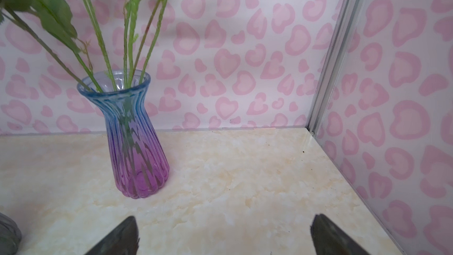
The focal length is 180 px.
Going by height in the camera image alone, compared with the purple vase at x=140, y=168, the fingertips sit lower.
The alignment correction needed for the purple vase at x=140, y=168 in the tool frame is 5.9 in to the left and 5.0 in down.
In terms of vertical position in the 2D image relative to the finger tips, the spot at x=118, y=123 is further up.
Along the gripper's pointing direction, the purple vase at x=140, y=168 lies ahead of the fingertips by 7.8 in.
